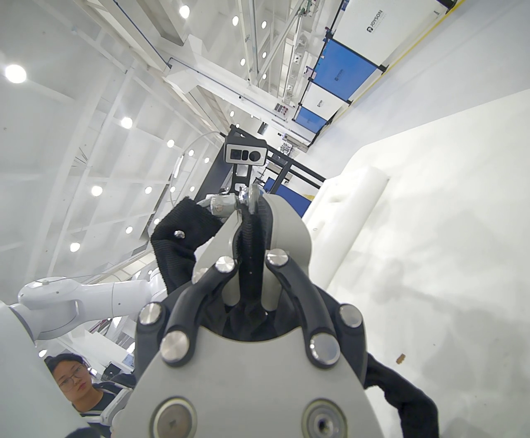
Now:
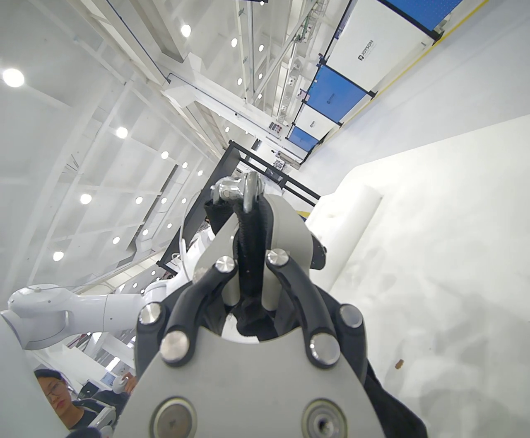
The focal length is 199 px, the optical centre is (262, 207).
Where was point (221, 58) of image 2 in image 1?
[222, 38]
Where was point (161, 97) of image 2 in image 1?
[163, 83]
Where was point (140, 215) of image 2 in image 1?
[150, 204]
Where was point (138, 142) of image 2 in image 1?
[144, 131]
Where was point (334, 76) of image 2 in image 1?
[342, 51]
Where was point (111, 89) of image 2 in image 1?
[112, 79]
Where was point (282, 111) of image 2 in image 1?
[288, 91]
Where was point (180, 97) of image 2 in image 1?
[182, 82]
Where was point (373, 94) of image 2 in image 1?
[384, 69]
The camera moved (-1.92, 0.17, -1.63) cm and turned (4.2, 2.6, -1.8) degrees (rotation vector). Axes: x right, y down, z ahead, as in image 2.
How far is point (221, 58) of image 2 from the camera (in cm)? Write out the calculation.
Same point in image 1: (222, 38)
Lens distortion: too large to triangulate
Estimated depth ≈ 451.2 cm
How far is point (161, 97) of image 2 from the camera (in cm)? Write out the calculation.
Same point in image 1: (163, 83)
Lens distortion: small
Corrected for the turn = (163, 83) rotated by (-4.2, -2.6, 1.8) degrees = (160, 97)
Shift in x = 160 - 161 = -1 px, too small to triangulate
Estimated depth ≈ 396.9 cm
